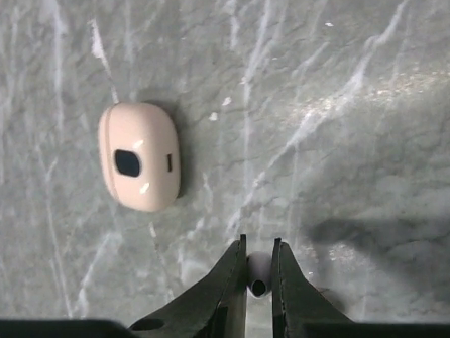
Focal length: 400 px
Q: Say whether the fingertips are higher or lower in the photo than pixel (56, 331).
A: higher
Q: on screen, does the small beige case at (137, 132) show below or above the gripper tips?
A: above
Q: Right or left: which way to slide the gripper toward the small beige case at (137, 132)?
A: left
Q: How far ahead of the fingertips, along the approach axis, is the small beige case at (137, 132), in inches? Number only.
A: 2.2
